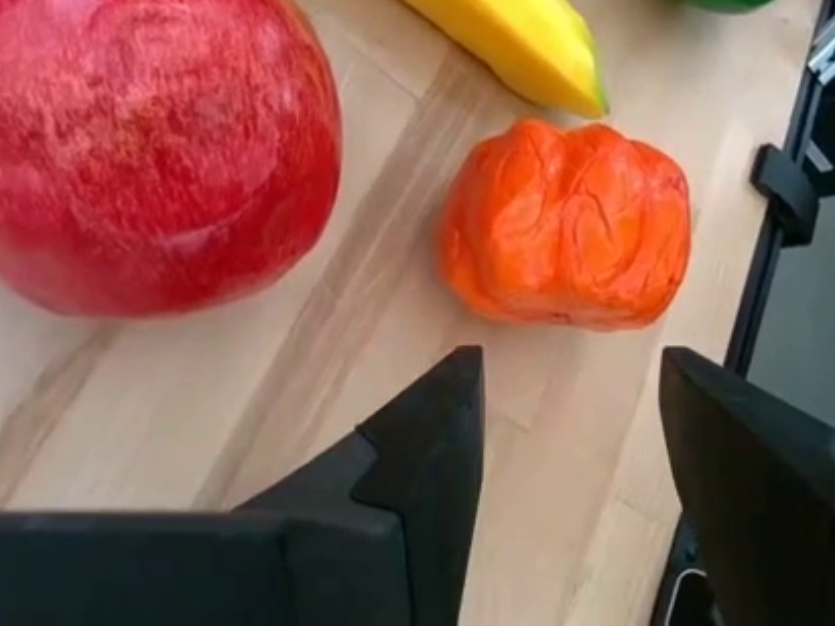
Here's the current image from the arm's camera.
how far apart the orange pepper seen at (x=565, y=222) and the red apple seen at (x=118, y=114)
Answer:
10.4 cm
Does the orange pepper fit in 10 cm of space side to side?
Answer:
yes
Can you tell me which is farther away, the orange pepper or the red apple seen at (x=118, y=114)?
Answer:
the orange pepper
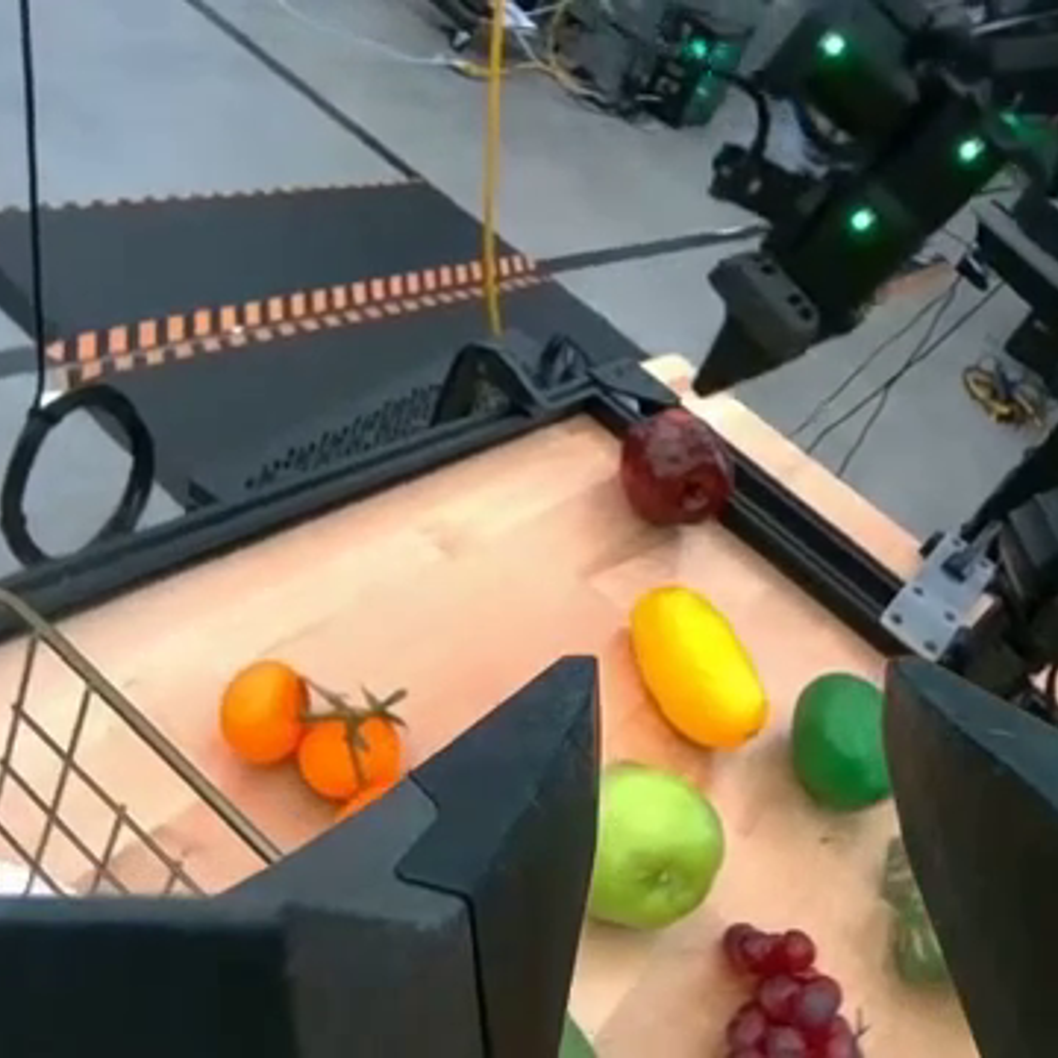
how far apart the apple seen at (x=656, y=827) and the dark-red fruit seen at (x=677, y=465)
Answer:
32.0 cm
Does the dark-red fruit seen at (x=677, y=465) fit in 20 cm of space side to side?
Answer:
yes
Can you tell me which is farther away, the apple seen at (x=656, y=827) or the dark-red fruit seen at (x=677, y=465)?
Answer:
the dark-red fruit
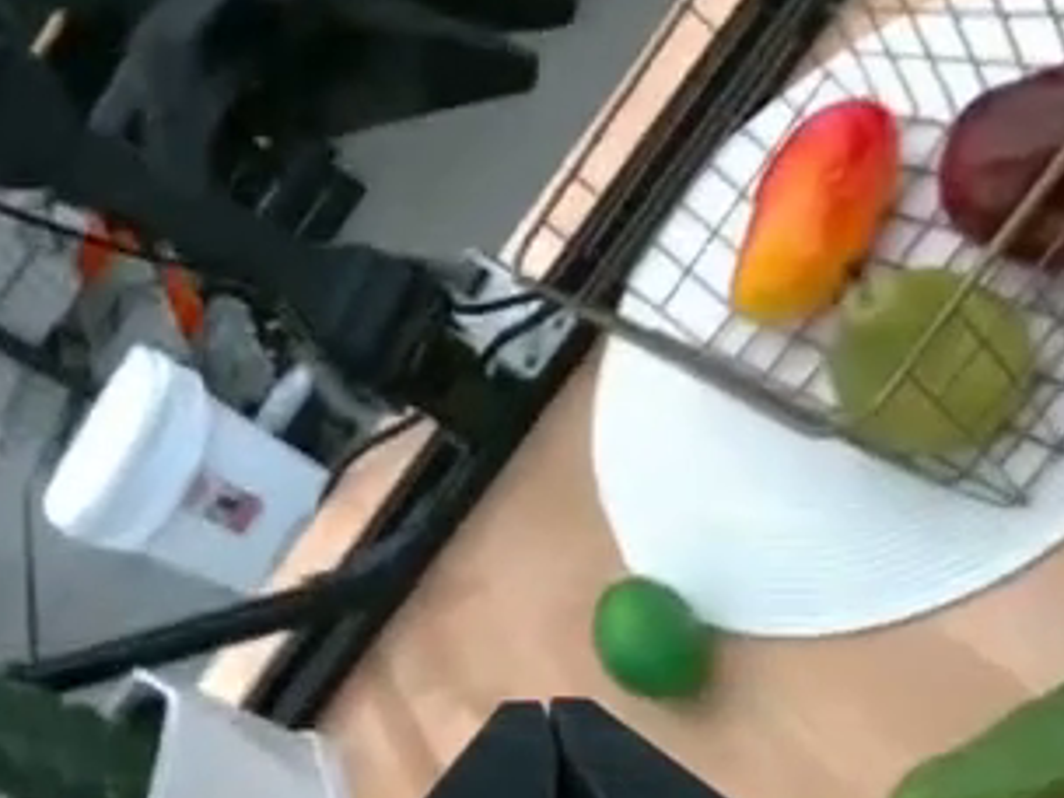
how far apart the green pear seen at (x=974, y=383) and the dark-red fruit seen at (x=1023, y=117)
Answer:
10.8 cm
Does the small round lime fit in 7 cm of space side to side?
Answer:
yes
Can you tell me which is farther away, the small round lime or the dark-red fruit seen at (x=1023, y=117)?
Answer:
the small round lime
